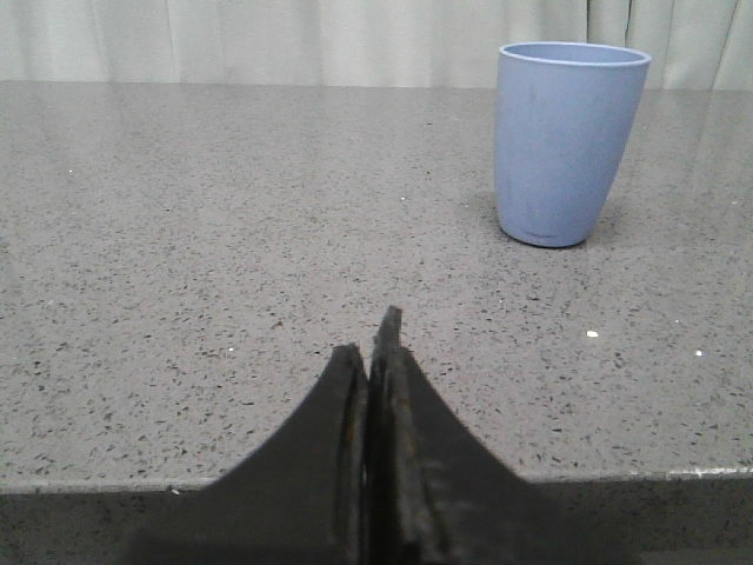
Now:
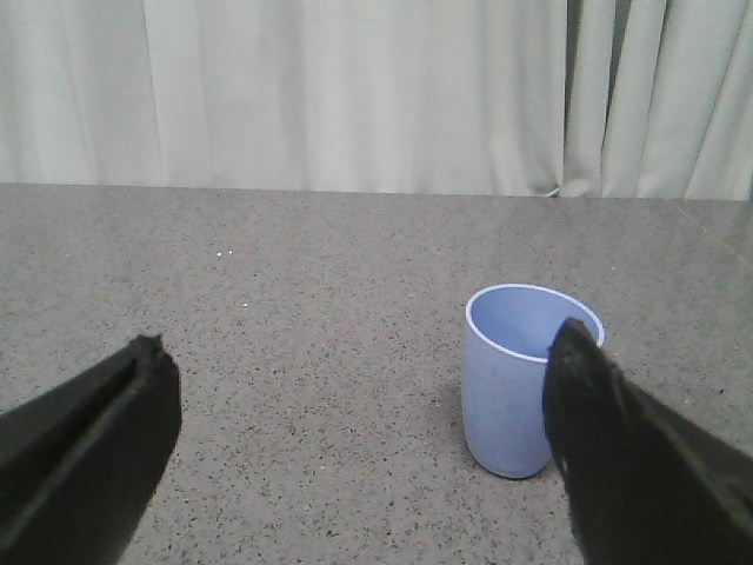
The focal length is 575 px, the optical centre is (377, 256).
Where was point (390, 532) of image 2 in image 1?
[421, 280]
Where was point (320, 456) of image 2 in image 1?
[344, 235]
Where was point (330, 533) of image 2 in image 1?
[357, 280]
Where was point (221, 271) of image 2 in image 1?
[235, 129]
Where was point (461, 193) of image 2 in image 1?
[481, 87]
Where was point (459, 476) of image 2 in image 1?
[493, 247]
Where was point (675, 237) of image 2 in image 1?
[707, 110]
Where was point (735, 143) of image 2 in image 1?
out of view
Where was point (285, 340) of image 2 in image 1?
[303, 168]
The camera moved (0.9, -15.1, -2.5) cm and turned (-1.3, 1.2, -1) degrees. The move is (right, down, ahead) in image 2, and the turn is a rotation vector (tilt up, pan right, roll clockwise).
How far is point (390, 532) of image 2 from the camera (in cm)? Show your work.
Same point in image 1: (421, 280)
Lens distortion: small
Corrected for the turn = (421, 280) rotated by (1.3, -1.2, 1) degrees = (409, 268)
Disparity in y = 268 - 532 = -264 px
Pixels from centre = 268 - 256 = 12 px
Depth = (focal length · move down - pixels from centre · move ahead) / disparity = (575 · (-15.1) - 12 · (-2.5)) / (-264) = (-8682.5 - (-30)) / (-264) = -8652.5 / (-264) = 32.8 cm
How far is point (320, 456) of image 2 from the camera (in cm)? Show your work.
Same point in image 1: (344, 235)
Lens distortion: small
Corrected for the turn = (344, 235) rotated by (1.3, -1.2, 1) degrees = (332, 221)
Disparity in y = 221 - 456 = -235 px
Pixels from centre = 221 - 256 = -35 px
Depth = (focal length · move down - pixels from centre · move ahead) / disparity = (575 · (-15.1) - (-35) · (-2.5)) / (-235) = (-8682.5 - 87.5) / (-235) = -8770 / (-235) = 37.3 cm
